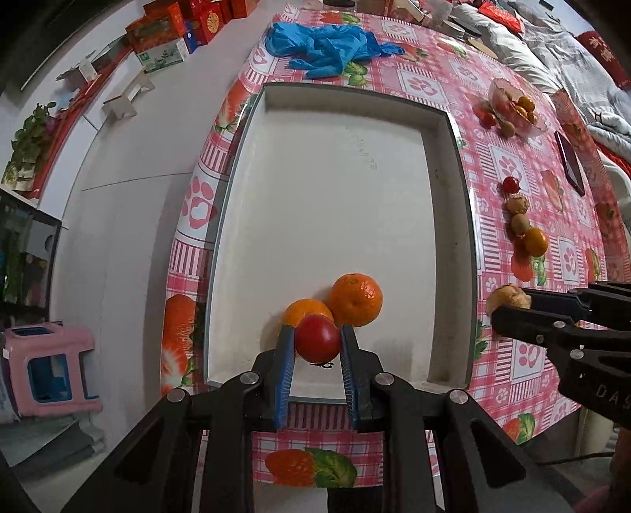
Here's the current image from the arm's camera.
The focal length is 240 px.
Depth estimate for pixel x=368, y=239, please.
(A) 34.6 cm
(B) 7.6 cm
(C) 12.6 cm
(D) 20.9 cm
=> D
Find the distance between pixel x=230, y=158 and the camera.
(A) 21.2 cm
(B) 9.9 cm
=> A
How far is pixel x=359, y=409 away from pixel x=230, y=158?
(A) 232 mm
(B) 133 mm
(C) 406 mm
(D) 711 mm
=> A
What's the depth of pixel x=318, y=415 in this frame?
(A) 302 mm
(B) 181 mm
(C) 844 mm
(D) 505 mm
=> B
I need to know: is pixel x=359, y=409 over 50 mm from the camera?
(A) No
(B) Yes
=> B
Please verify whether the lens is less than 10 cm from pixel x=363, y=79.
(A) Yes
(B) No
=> B
